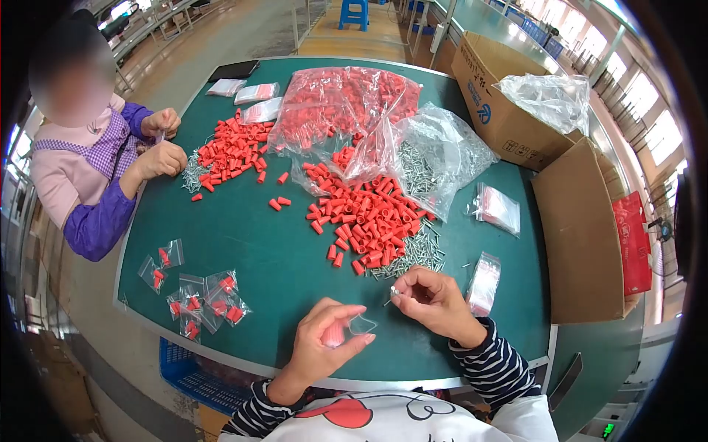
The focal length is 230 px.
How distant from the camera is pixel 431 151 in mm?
423

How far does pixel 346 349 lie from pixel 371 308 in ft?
0.316

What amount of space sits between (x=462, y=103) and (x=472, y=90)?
70mm

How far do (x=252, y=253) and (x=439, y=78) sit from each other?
2.207 feet

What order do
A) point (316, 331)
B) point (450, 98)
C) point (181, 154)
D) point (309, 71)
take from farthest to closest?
1. point (450, 98)
2. point (309, 71)
3. point (181, 154)
4. point (316, 331)

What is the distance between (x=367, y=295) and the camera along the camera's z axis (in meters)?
0.332

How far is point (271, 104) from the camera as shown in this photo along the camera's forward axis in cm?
43.2

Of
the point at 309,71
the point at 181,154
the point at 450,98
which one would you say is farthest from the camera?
the point at 450,98

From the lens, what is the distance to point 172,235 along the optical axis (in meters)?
0.341

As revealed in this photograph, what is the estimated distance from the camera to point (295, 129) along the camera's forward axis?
40.7 cm

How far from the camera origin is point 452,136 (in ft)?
1.163

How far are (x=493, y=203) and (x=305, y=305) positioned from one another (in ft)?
1.245

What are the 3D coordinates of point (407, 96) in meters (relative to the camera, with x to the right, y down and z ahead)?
(0.126, -0.270, 0.410)

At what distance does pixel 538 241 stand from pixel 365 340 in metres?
0.430

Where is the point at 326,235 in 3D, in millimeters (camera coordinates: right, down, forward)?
(-33, 17, 359)

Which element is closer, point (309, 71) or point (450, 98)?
point (309, 71)

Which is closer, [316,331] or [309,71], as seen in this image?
[316,331]

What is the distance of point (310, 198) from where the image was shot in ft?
1.246

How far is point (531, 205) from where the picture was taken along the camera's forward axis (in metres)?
0.400

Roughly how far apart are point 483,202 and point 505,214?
0.056 m

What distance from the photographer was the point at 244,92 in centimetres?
46.1

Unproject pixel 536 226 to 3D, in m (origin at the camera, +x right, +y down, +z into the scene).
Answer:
(0.425, 0.003, 0.380)
